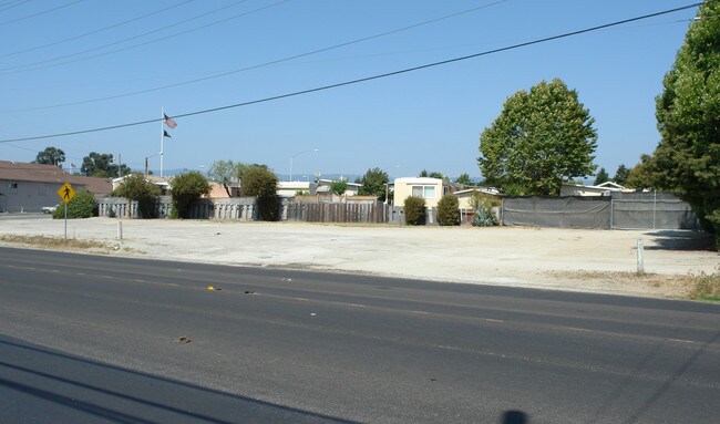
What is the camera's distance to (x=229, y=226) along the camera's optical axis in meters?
45.1

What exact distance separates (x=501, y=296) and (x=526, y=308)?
2.20m

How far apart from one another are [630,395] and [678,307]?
7.80 m

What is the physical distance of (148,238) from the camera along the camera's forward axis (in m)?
34.7

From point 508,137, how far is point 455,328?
4868cm

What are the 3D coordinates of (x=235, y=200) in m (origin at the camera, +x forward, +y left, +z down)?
(54.88, 10.68, -0.95)

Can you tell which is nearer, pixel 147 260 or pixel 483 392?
pixel 483 392

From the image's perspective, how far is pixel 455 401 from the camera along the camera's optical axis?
6.25m

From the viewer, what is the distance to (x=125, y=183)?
55469 mm

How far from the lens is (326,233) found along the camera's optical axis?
38.8 m

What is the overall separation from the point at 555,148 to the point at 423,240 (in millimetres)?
26748

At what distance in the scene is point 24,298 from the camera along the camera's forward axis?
495 inches

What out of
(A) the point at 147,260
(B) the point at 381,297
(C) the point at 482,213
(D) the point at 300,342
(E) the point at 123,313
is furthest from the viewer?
(C) the point at 482,213

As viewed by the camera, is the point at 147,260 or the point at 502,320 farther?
the point at 147,260

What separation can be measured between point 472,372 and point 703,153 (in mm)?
18999

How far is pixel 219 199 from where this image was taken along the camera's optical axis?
183 ft

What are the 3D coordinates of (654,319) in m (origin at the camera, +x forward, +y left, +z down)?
(11.40, -5.24, 1.91)

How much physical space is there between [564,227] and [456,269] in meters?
23.8

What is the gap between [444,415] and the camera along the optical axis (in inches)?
230

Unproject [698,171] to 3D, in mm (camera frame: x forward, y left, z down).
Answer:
(22094, -11681, -1415)

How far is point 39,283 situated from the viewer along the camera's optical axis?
49.0ft

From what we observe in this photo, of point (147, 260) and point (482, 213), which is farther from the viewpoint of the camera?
point (482, 213)

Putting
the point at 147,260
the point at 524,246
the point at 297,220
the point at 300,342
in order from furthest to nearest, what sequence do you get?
the point at 297,220, the point at 524,246, the point at 147,260, the point at 300,342
